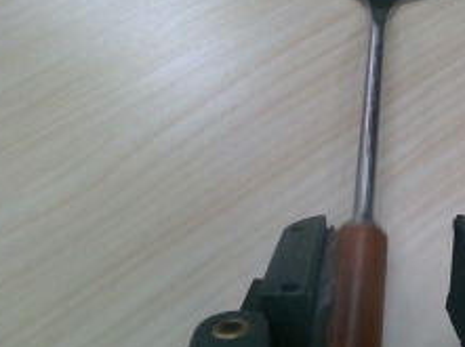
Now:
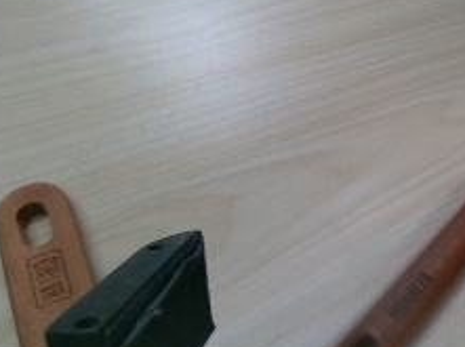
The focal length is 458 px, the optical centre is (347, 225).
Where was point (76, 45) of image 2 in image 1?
out of view
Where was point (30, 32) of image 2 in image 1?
out of view
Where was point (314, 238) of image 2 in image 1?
out of view
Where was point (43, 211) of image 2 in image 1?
out of view
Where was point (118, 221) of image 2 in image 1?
out of view
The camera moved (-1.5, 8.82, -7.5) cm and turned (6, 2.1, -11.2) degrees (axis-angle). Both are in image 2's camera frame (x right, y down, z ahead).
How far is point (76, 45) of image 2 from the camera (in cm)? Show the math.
Match in image 1: out of view, so can't triangulate
Estimated depth ≈ 22.8 cm
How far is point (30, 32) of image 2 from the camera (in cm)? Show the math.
Match in image 1: out of view, so can't triangulate
Estimated depth ≈ 22.8 cm
